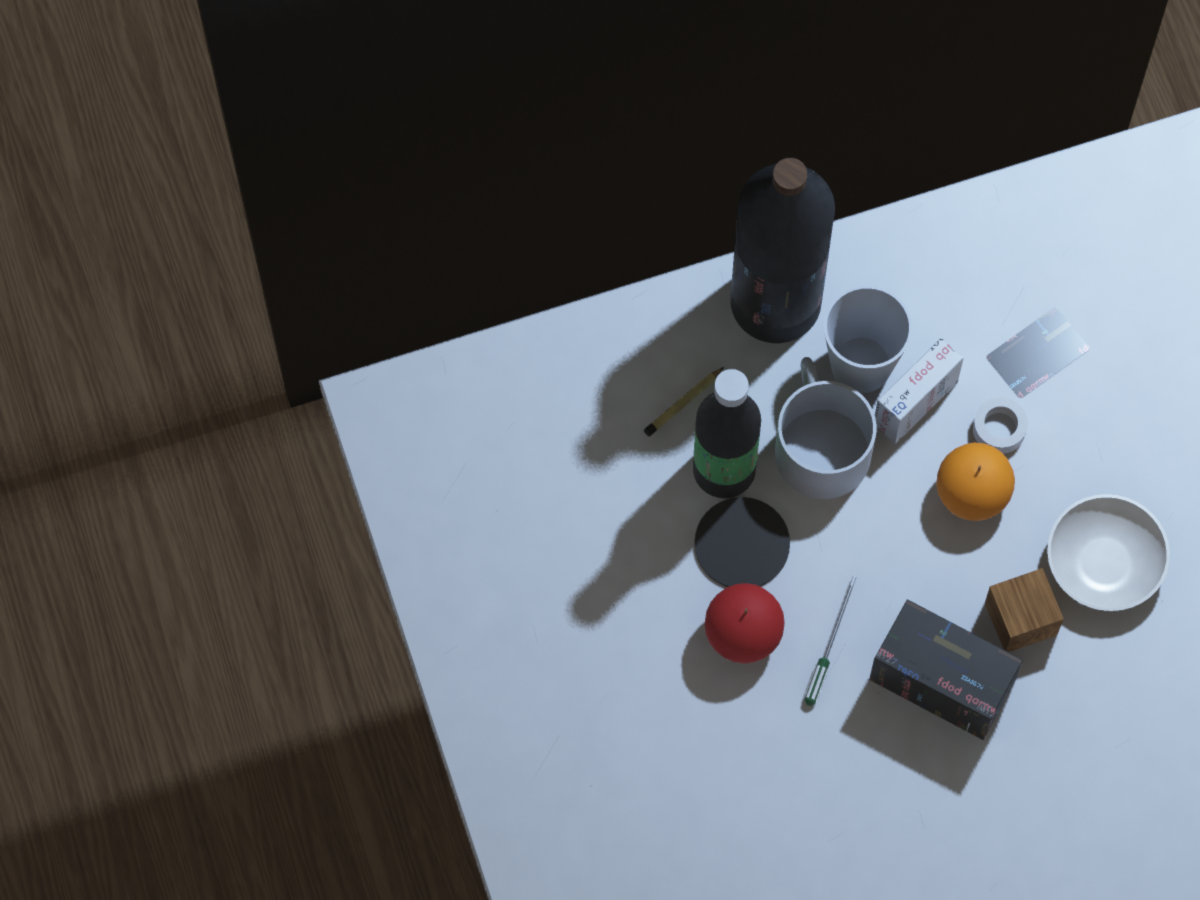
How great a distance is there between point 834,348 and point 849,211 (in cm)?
90.2

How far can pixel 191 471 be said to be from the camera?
450.0 centimetres

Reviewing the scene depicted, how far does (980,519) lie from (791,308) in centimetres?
26.5

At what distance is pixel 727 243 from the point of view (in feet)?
14.739

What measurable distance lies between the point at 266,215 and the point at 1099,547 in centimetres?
92.9

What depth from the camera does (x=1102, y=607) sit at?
3637 mm

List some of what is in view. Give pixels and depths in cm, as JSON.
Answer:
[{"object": "block", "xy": [1024, 610], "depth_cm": 361.2}, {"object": "bottle", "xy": [727, 437], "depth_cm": 355.8}]

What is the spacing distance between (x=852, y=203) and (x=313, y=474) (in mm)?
694

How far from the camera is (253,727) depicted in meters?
4.401

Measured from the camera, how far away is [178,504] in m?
4.487

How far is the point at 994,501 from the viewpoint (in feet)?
11.959

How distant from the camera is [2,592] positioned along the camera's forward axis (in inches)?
175.32

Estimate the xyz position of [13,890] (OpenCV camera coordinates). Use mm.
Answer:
(-650, 488, 4340)

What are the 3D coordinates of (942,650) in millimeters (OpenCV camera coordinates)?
(313, 183, 3578)

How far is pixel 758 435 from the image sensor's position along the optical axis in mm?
3588
